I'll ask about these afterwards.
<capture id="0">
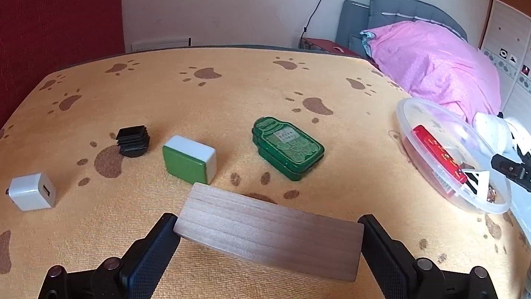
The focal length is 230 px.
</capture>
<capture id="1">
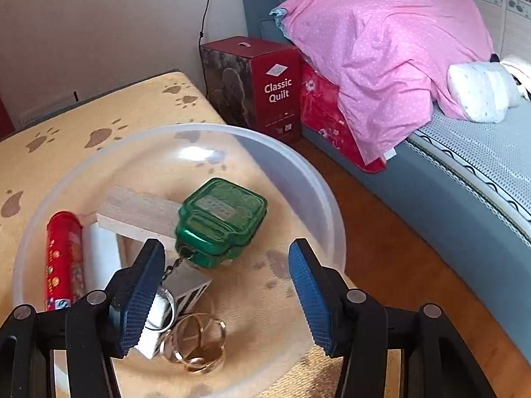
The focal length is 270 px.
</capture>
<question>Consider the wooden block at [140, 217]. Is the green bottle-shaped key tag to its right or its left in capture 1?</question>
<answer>right</answer>
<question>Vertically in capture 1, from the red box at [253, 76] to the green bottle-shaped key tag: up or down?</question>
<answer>down</answer>
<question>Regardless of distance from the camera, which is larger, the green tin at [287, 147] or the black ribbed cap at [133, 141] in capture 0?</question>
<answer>the green tin</answer>
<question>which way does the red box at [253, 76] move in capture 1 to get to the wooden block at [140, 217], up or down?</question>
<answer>down</answer>
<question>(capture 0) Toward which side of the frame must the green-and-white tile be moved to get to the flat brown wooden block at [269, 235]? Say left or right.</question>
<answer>right</answer>
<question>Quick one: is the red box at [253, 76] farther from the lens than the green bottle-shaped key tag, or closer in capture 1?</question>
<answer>farther</answer>
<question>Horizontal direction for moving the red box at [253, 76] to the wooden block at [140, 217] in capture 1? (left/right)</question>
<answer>left</answer>
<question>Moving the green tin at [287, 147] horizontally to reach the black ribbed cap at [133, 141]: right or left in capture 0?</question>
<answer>left</answer>
